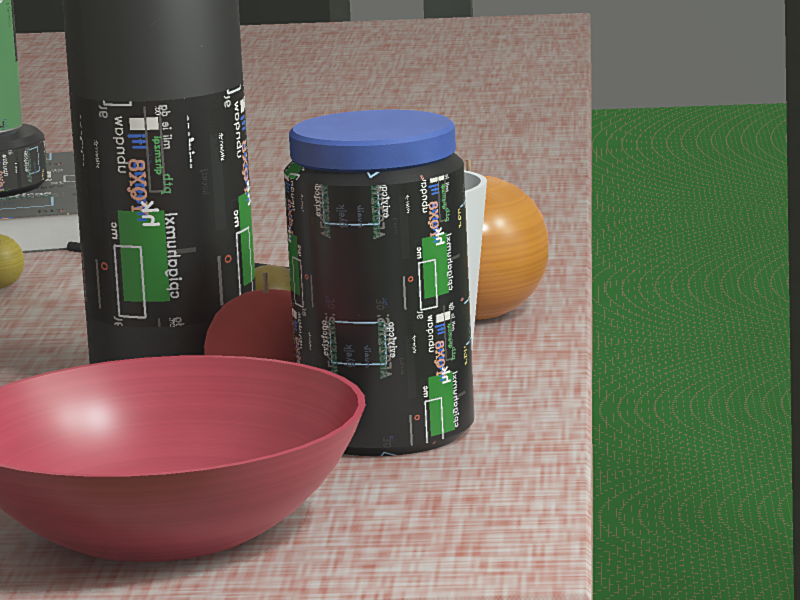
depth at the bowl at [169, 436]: 1.4 m
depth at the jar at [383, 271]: 1.4 m
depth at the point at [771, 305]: 4.5 m
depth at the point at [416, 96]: 2.3 m
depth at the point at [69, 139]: 2.2 m
